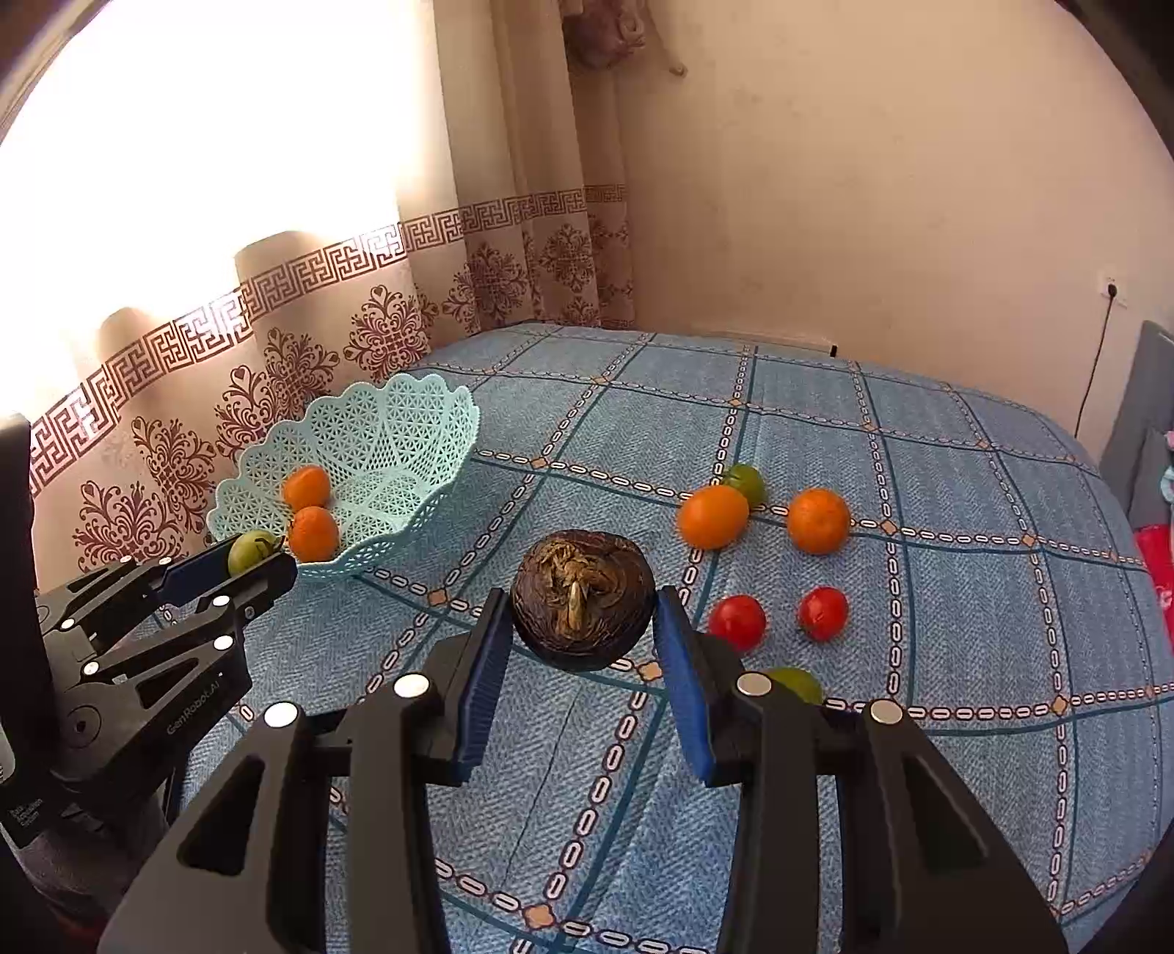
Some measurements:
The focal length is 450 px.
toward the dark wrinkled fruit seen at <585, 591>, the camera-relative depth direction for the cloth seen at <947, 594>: closer
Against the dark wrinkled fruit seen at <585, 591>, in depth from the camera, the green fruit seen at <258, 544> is farther.
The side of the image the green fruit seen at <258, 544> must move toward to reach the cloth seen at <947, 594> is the right.
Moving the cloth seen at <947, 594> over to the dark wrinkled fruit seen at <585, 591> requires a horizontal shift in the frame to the left.
